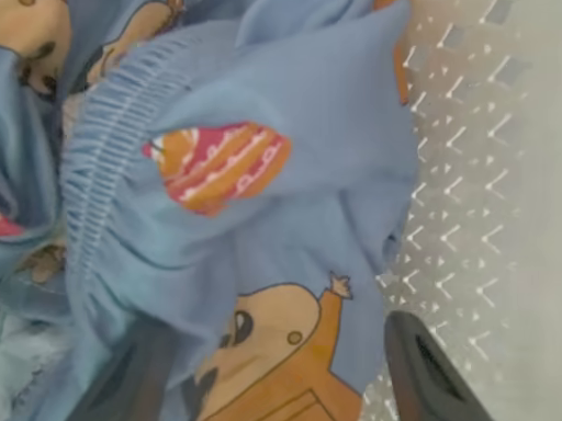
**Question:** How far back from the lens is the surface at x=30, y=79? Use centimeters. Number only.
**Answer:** 10.9

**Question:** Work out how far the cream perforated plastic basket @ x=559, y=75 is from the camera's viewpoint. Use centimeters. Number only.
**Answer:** 9.7

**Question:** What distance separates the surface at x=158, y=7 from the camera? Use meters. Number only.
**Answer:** 0.113

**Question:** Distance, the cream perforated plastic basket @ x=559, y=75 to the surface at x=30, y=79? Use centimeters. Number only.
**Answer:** 10.1

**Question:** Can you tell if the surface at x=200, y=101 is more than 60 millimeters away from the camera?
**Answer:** yes

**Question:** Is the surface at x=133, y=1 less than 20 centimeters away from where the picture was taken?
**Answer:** yes

